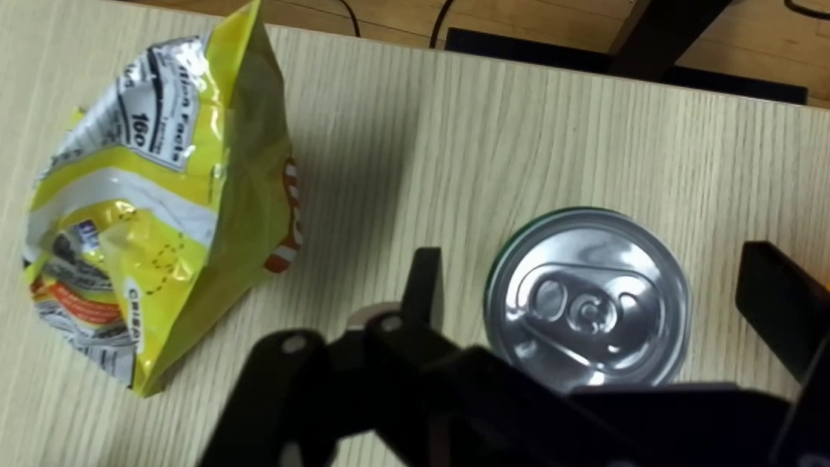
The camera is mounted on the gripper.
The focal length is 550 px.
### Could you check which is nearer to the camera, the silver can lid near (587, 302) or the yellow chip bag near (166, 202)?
The silver can lid

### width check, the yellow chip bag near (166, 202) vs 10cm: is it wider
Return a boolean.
False

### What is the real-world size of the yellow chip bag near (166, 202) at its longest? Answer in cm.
12.2cm

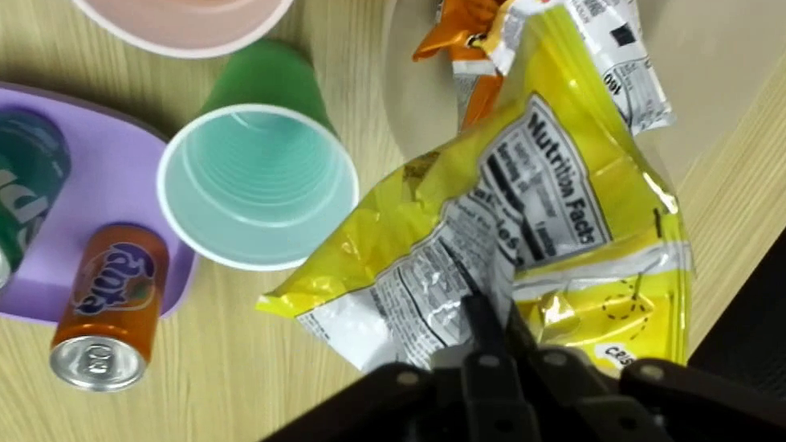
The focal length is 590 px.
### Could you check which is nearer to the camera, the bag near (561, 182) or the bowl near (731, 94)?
The bag

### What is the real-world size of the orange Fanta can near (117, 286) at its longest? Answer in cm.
11.9cm

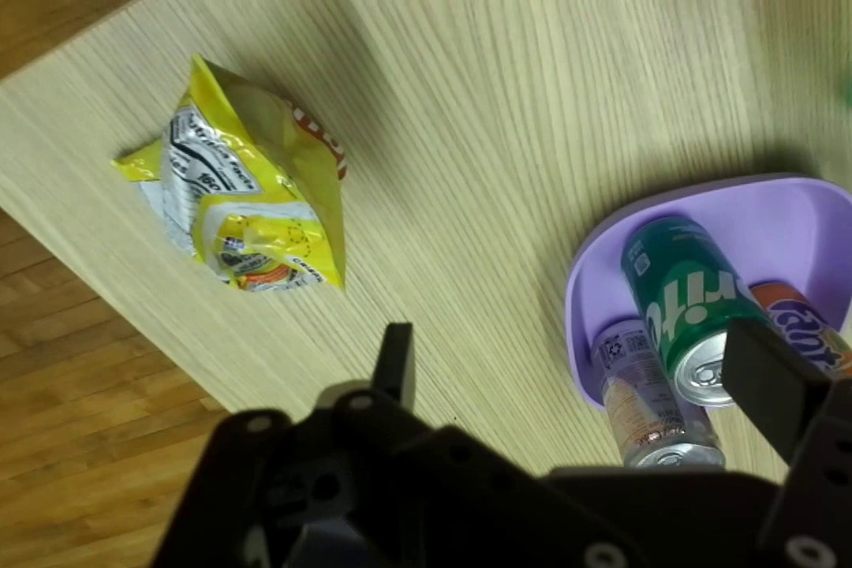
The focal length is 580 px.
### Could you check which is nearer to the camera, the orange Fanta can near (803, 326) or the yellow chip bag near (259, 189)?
The yellow chip bag

